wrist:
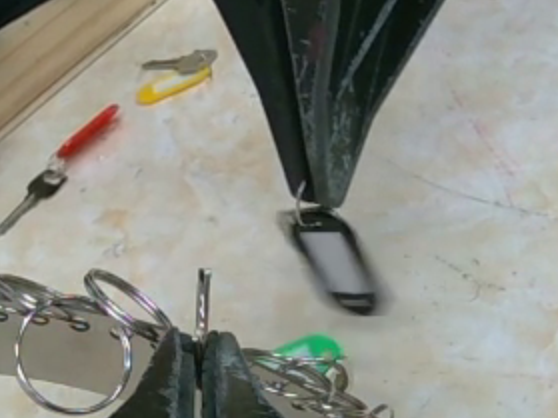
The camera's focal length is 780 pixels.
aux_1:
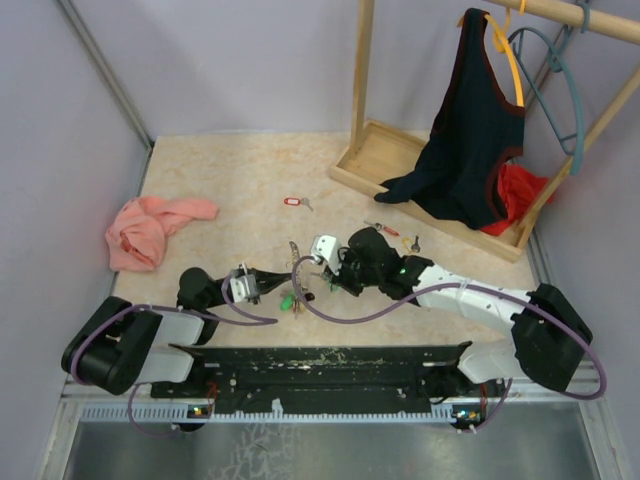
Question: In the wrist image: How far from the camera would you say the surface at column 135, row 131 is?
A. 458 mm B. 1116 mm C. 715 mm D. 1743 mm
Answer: A

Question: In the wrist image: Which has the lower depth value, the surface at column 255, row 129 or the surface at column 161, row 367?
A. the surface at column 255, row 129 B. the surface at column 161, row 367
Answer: B

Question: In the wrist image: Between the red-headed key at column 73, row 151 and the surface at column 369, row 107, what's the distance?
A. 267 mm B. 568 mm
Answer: A

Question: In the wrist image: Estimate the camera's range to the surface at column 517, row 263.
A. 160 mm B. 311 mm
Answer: B

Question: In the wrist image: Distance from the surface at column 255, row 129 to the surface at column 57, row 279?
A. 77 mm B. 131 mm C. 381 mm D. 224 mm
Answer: B

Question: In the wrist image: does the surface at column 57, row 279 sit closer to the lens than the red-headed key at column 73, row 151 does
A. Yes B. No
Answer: A

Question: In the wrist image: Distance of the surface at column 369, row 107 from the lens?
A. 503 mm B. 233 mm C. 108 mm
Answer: B

